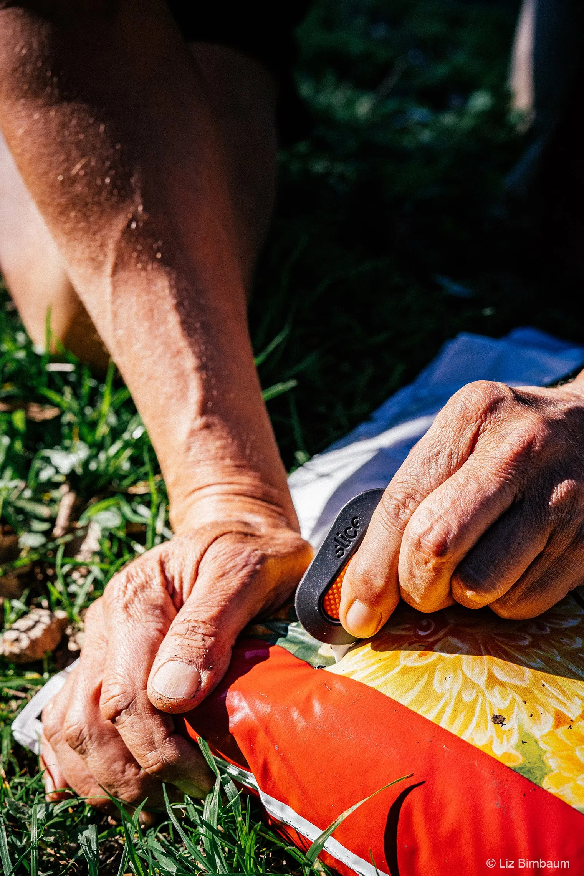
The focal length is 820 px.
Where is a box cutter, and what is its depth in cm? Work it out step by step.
Pixel: (333, 574)
Edges: (315, 637), (359, 493)
Apparent size = sqrt((359 - 315)^2 + (637 - 493)^2) = 151 px
Physical size ≈ 5.6 cm
Distance = focal length * physical size / apparent size = 820 * 5.6 / 151 = 30.4 cm
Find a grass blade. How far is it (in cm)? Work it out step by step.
Pixel: (341, 818)
Edges: (305, 855), (412, 772)
Apparent size = sqrt((412 - 305)^2 + (855 - 772)^2) = 135 px
Physical size ≈ 4.6 cm
Distance = focal length * physical size / apparent size = 820 * 4.6 / 135 = 27.9 cm
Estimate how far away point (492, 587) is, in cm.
28.2
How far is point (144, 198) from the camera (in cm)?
38.8
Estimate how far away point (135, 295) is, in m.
0.393
